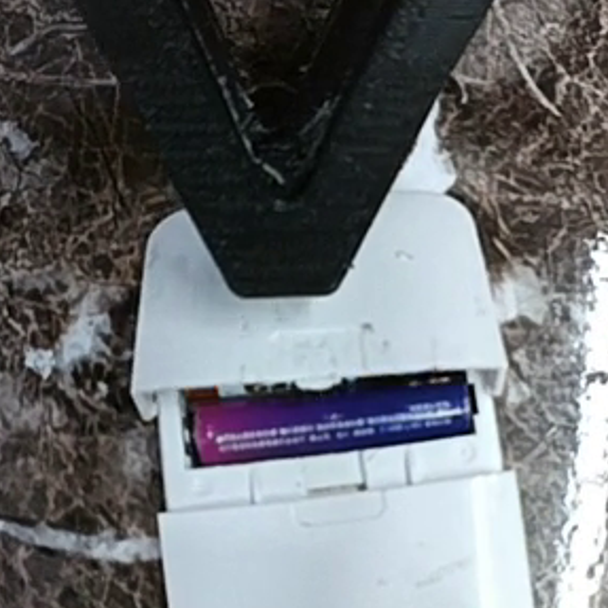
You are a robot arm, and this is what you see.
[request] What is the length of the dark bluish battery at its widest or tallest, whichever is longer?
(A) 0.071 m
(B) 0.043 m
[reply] (B)
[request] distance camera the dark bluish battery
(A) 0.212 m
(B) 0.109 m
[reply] (B)
